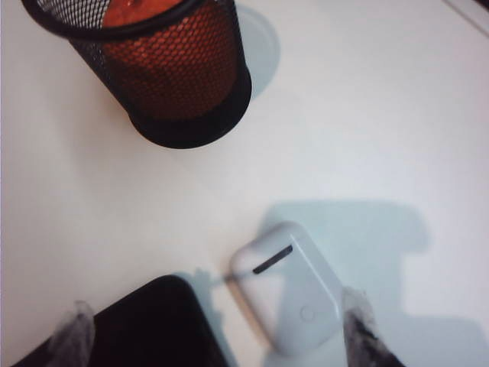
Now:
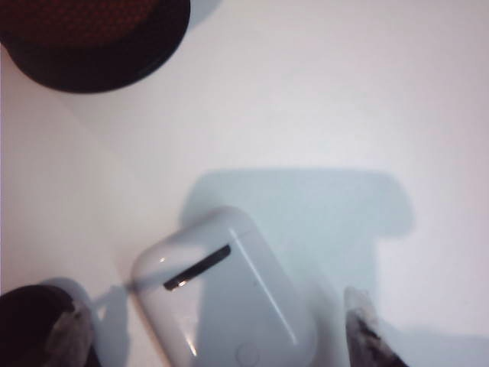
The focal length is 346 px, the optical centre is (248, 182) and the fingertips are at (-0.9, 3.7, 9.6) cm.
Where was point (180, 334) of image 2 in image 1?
[264, 302]
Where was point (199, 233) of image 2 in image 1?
[271, 239]
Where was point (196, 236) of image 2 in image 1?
[269, 241]
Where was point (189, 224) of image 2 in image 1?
[264, 233]
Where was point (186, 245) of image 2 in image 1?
[263, 247]
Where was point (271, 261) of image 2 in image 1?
[319, 255]
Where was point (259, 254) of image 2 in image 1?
[311, 251]
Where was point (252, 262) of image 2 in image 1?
[306, 256]
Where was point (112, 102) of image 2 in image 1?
[205, 152]
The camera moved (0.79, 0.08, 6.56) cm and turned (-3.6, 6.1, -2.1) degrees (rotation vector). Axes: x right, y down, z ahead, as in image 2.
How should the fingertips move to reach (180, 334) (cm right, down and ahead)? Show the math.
Match in image 1: (264, 302)
Lens distortion: small
With the camera's turn undone = (264, 302) rotated by (3.6, -6.1, 2.1) degrees = (223, 278)
Shift in y = 278 − 334 = -56 px
Pixels from centre = 278 − 182 = 96 px
Depth = (focal length × move down − pixels from centre × move ahead) ÷ shift = (346 × 0.08 − 96 × 6.56) ÷ (-56) = (27.68 − 629.76) ÷ (-56) = -602.08 ÷ (-56) = 10.8 cm
Right of the camera = (x − centre x) × depth ÷ focal length = (180 − 248) × 10.8 ÷ 346 = -2.1 cm
Down from the camera = (y − centre y) × depth ÷ focal length = (334 − 182) × 10.8 ÷ 346 = 4.7 cm
From the fingertips = (right, down, depth) − fingertips = (-2.1, 4.7, 10.8) − (-0.9, 3.7, 9.6) = (-1.2, 1.0, 1.2) cm
Between the fingers? maybe
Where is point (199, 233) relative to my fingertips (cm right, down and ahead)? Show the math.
Match in image 1: (271, 239)
Lens distortion: small
With the camera's turn undone = (271, 239) rotated by (3.6, -6.1, 2.1) degrees = (232, 217)
Shift in x = 232 − 199 = 33 px
Pixels from centre = 232 − 248 = -16 px
Depth = (focal length × move right − pixels from centre × move ahead) ÷ shift = (346 × 0.79 − (-16) × 6.56) ÷ 33 = (273.34 − (-104.96)) ÷ 33 = 378.3 ÷ 33 = 11.5 cm
Right of the camera = (x − centre x) × depth ÷ focal length = (199 − 248) × 11.5 ÷ 346 = -1.6 cm
Down from the camera = (y − centre y) × depth ÷ focal length = (233 − 182) × 11.5 ÷ 346 = 1.7 cm
From the fingertips = (right, down, depth) − fingertips = (-1.6, 1.7, 11.5) − (-0.9, 3.7, 9.6) = (-0.7, -2.0, 1.9) cm
Between the fingers? no
